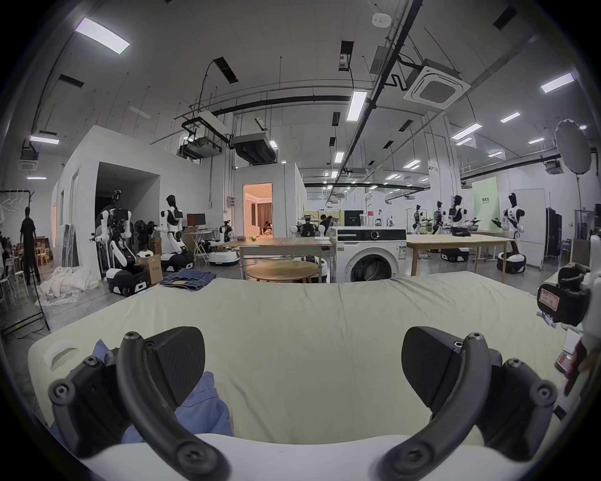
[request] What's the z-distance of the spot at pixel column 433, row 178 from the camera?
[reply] 17.1 feet.
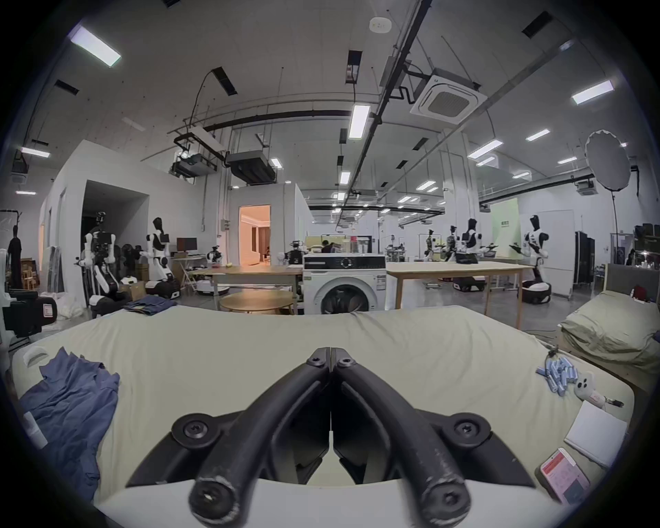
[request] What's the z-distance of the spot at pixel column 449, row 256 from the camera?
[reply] 15.6 feet.
